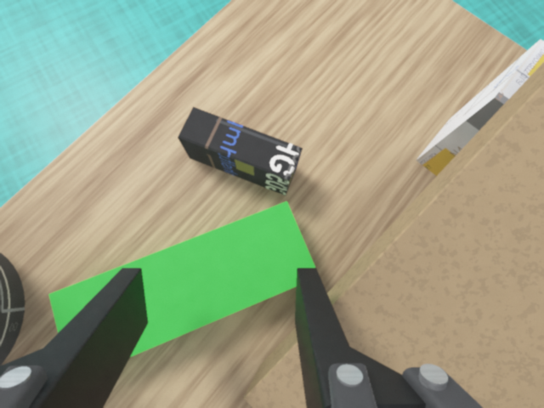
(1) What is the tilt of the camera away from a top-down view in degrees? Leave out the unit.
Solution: 14
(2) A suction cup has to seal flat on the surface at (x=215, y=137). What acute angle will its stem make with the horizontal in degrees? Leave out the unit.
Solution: 90
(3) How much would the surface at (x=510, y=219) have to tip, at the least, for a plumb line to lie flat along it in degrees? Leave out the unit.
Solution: 65
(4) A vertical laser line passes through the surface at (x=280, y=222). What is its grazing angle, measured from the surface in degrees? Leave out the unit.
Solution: 90
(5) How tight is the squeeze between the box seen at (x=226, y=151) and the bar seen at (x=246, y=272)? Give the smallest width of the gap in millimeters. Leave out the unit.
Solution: 7
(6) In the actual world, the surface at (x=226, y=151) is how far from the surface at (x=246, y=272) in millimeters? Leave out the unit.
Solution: 50
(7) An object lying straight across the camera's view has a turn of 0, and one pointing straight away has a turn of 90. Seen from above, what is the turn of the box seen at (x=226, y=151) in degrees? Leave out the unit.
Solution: 22
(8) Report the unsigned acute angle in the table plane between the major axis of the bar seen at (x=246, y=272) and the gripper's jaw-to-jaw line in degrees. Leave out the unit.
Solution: 22
